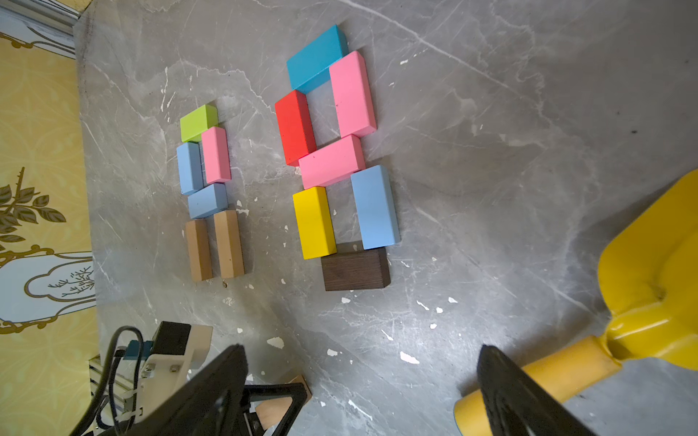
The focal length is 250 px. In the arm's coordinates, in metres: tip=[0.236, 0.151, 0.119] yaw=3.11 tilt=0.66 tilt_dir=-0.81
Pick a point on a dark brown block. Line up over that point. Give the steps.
Dark brown block: at (357, 270)
Spot straight below the gripper: (428, 286)
Gap right in the picture ≈ -0.054 m
Gap up in the picture ≈ 0.008 m
Picture right, in the arm's axes = (cos(yaw), sin(yaw)) = (cos(3.11), sin(3.11)) = (-1.000, 0.032)
Picture up, in the arm's axes = (-sin(yaw), cos(yaw)) = (-0.032, -1.000)
Move = gap right · picture right + gap up · picture up = -0.054 · (-1.000, 0.032) + 0.008 · (-0.032, -1.000) = (0.054, -0.010) m
Target = tip + move = (0.236, 0.151) + (0.054, -0.010) = (0.290, 0.141) m
Distance to move = √(0.054² + (-0.010)²) = 0.055 m
Lined up already (within 0.02 m)? 0.055 ≥ 0.02, so no
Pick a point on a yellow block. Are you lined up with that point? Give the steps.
Yellow block: at (316, 230)
Spot straight below the gripper: (428, 286)
Gap right in the picture ≈ -0.096 m
Gap up in the picture ≈ 0.038 m
Picture right, in the arm's axes = (cos(yaw), sin(yaw)) = (cos(3.11), sin(3.11)) = (-1.000, 0.032)
Picture up, in the arm's axes = (-sin(yaw), cos(yaw)) = (-0.032, -1.000)
Move = gap right · picture right + gap up · picture up = -0.096 · (-1.000, 0.032) + 0.038 · (-0.032, -1.000) = (0.095, -0.041) m
Target = tip + move = (0.236, 0.151) + (0.095, -0.041) = (0.331, 0.110) m
Distance to move = √(0.095² + (-0.041)²) = 0.103 m
Lined up (within 0.02 m)? 0.103 ≥ 0.02, so no
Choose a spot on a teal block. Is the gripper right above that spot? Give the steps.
Teal block: at (309, 65)
Spot straight below the gripper: (428, 286)
Gap right in the picture ≈ -0.103 m
Gap up in the picture ≈ 0.178 m
Picture right, in the arm's axes = (cos(yaw), sin(yaw)) = (cos(3.11), sin(3.11)) = (-1.000, 0.032)
Picture up, in the arm's axes = (-sin(yaw), cos(yaw)) = (-0.032, -1.000)
Move = gap right · picture right + gap up · picture up = -0.103 · (-1.000, 0.032) + 0.178 · (-0.032, -1.000) = (0.097, -0.181) m
Target = tip + move = (0.236, 0.151) + (0.097, -0.181) = (0.333, -0.030) m
Distance to move = √(0.097² + (-0.181)²) = 0.205 m
Lined up (within 0.02 m)? 0.205 ≥ 0.02, so no
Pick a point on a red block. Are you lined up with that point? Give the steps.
Red block: at (292, 106)
Spot straight below the gripper: (428, 286)
Gap right in the picture ≈ -0.123 m
Gap up in the picture ≈ 0.147 m
Picture right, in the arm's axes = (cos(yaw), sin(yaw)) = (cos(3.11), sin(3.11)) = (-1.000, 0.032)
Picture up, in the arm's axes = (-sin(yaw), cos(yaw)) = (-0.032, -1.000)
Move = gap right · picture right + gap up · picture up = -0.123 · (-1.000, 0.032) + 0.147 · (-0.032, -1.000) = (0.118, -0.151) m
Target = tip + move = (0.236, 0.151) + (0.118, -0.151) = (0.354, 0.000) m
Distance to move = √(0.118² + (-0.151)²) = 0.192 m
Lined up (within 0.02 m)? 0.192 ≥ 0.02, so no
